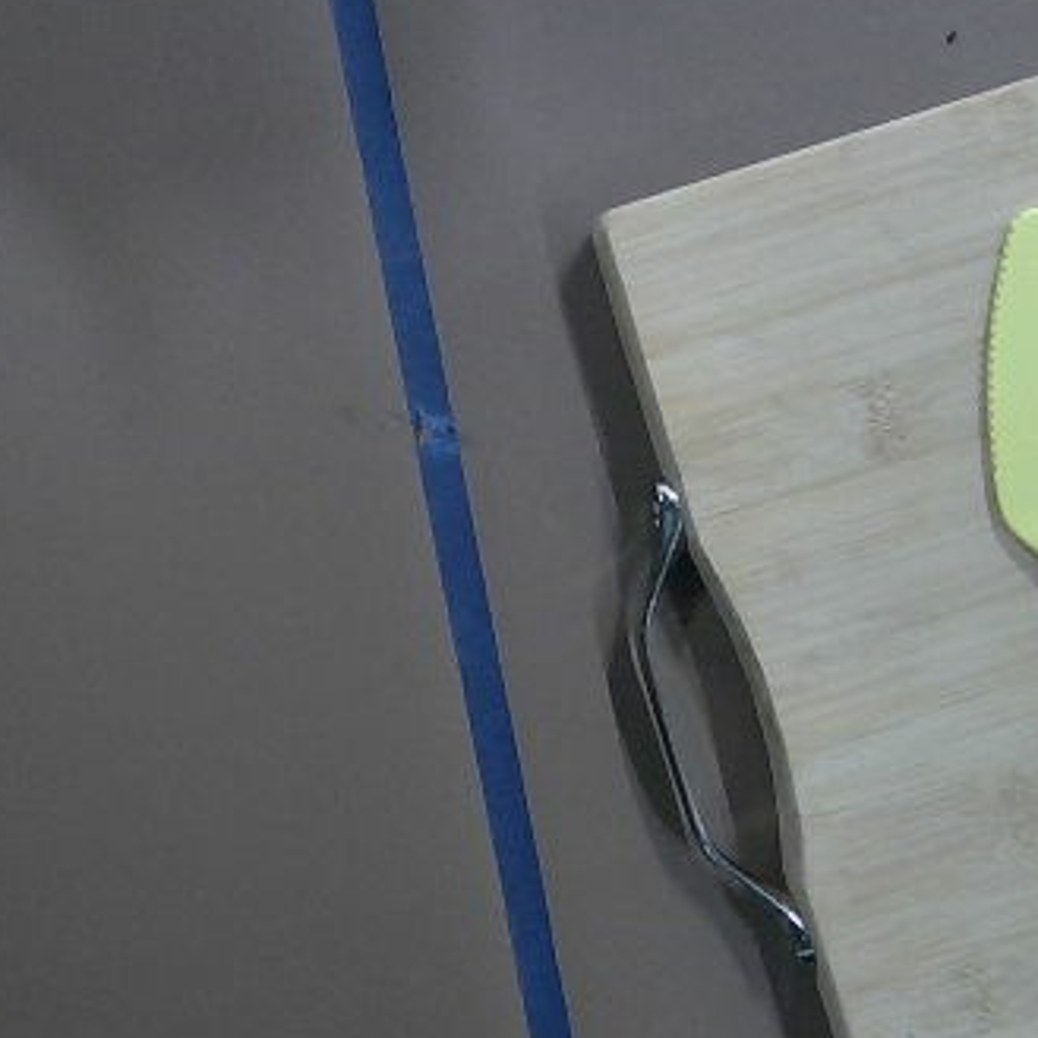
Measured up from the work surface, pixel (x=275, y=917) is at 0.0 centimeters.
